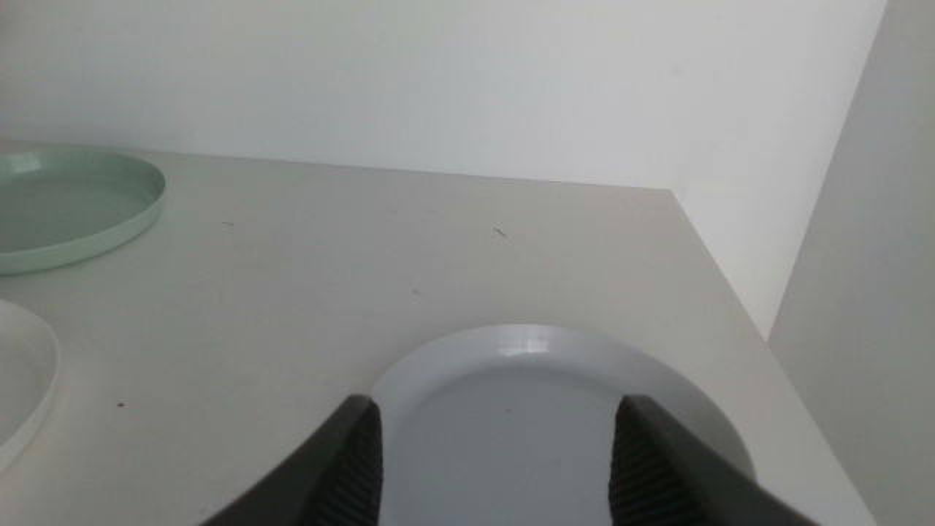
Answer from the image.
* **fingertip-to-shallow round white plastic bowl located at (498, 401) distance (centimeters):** 24
